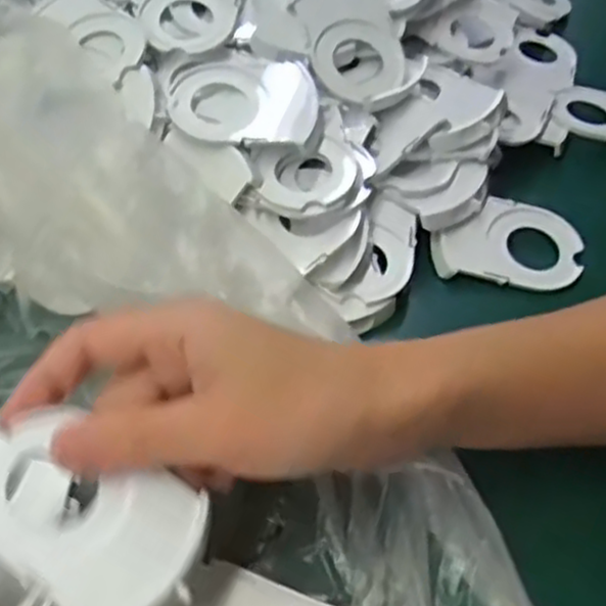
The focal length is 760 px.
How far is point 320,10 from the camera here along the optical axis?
413 millimetres

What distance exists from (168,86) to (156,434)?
21.5 cm

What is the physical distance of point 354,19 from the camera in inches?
16.44

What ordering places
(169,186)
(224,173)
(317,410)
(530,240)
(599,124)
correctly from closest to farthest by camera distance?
(317,410), (169,186), (224,173), (530,240), (599,124)

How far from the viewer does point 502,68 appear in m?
0.493

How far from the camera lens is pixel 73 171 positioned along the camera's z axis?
12.86 inches

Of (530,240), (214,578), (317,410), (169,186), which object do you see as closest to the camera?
(317,410)

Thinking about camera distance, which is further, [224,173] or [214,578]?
[224,173]

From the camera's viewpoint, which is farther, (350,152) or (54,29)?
(350,152)

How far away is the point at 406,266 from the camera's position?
0.389 m

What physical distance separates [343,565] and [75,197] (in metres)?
0.184

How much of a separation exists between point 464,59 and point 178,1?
0.593ft

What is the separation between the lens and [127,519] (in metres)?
0.256

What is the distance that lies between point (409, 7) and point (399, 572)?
1.074 ft

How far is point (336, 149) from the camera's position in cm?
39.6

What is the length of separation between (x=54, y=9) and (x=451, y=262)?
0.261 metres

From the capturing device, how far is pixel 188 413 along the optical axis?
0.869 feet

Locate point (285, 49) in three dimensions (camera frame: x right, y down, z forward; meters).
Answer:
(-0.010, -0.138, 0.409)

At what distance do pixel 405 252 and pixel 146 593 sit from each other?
0.213 meters

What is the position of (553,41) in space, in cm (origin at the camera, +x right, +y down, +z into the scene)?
(18.5, -19.3, 55.3)

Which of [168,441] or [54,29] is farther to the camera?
[54,29]

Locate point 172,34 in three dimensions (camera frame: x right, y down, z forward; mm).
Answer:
(-72, -148, 411)

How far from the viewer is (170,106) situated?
0.389 metres
